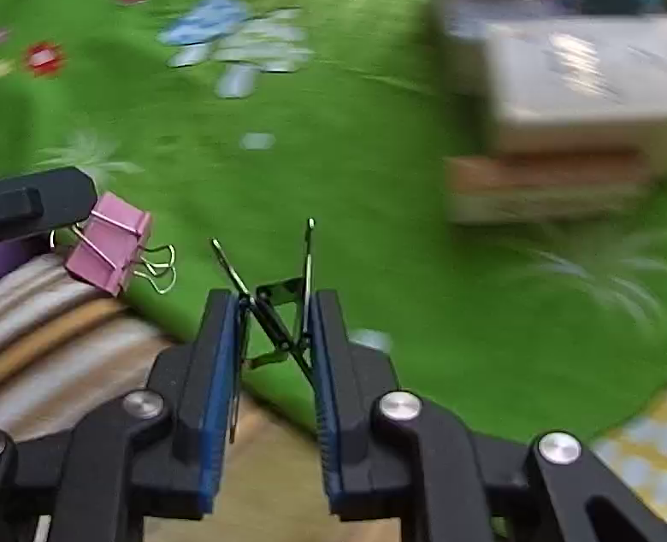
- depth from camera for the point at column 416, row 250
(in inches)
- Around 8.5 inches.
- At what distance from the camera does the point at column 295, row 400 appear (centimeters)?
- Around 20.0 centimeters.
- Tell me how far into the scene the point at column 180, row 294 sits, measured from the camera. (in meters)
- That's 0.224 meters.
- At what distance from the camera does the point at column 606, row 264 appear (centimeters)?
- Maybe 19.8 centimeters.
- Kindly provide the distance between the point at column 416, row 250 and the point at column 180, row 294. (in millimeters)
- Approximately 103 millimeters.
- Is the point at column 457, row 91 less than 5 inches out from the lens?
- No.
